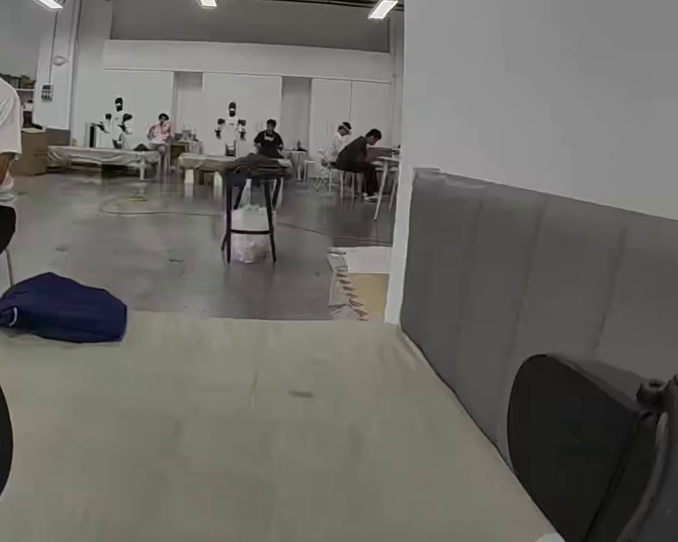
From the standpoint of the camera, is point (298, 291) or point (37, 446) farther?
point (298, 291)

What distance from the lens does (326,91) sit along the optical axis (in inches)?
335.62

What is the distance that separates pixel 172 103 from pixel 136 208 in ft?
14.044

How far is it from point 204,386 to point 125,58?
908.3 centimetres

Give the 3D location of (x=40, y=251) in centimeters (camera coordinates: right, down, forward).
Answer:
(-215.5, -2.9, 275.2)

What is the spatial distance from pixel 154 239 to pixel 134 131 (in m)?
5.711

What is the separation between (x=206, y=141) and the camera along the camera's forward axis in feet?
27.217

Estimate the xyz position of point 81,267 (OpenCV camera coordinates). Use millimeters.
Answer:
(-1657, 55, 2577)

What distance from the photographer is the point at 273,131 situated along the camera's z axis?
854.7cm

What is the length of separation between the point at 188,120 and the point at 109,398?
8496mm

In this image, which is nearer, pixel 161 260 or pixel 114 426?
pixel 114 426

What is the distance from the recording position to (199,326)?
0.978m

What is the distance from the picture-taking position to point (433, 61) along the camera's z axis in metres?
1.152

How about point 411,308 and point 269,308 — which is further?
point 269,308

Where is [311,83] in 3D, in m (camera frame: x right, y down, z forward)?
(-0.503, -3.794, 8.452)

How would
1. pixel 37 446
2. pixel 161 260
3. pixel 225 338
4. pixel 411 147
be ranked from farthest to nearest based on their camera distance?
pixel 161 260
pixel 411 147
pixel 225 338
pixel 37 446

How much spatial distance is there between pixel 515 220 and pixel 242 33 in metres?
8.997

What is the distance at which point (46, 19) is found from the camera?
23.452ft

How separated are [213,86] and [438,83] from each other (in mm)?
8048

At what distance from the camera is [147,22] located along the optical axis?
741.2 centimetres

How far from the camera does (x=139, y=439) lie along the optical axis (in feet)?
1.891

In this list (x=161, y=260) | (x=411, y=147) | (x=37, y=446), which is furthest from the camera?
(x=161, y=260)

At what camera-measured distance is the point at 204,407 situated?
2.266ft
